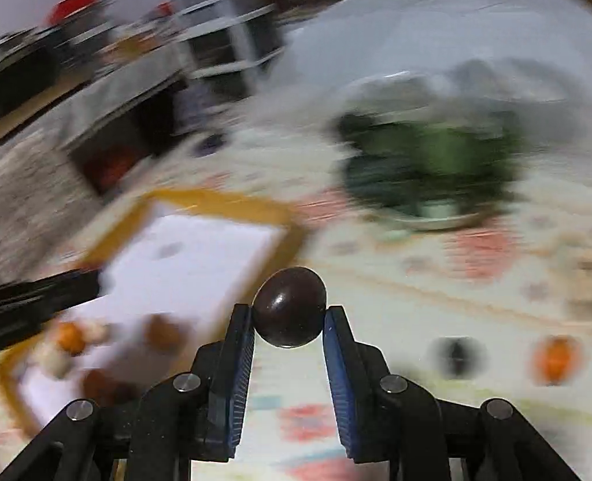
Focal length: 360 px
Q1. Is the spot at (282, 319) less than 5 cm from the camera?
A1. no

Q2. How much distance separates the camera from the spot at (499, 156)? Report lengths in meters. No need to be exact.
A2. 0.30 m

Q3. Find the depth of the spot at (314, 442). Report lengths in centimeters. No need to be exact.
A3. 21 cm

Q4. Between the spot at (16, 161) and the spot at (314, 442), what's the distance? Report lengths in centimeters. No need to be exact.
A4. 106 cm

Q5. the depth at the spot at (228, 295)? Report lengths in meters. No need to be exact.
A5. 0.32 m

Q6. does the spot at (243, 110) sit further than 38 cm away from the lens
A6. yes

